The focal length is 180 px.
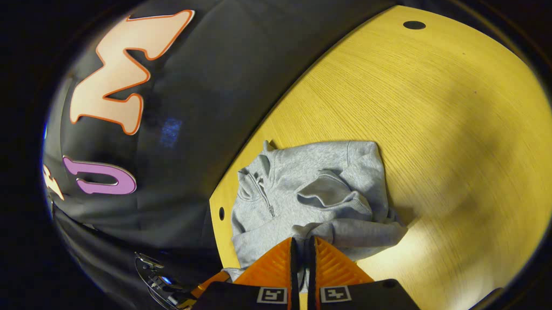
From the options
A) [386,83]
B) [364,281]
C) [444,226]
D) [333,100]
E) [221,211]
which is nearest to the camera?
[364,281]

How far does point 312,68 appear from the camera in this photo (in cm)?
37.8

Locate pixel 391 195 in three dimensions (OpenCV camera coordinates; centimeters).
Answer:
(14.7, 5.7, 18.1)

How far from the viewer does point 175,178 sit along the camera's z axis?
0.490 metres

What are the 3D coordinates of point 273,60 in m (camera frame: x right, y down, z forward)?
(-0.014, -0.223, 0.311)

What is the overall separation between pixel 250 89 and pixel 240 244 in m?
0.427

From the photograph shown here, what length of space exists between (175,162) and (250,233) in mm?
307

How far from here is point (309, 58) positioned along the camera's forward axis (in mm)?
331

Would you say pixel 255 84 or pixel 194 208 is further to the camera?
pixel 194 208

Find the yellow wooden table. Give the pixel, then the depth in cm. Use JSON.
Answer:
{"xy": [442, 131], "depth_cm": 14.0}

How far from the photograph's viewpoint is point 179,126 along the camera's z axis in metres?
0.372

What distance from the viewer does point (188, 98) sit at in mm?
329

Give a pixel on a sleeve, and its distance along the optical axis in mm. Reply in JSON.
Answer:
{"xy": [335, 190], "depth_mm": 203}

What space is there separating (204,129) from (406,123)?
1.373ft

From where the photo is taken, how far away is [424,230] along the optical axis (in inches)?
5.06

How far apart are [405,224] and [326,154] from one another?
6.41 inches

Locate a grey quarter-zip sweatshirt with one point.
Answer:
[307,184]

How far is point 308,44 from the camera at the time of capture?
0.971 ft

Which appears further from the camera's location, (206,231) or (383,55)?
(206,231)

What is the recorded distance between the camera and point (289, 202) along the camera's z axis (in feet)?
0.947
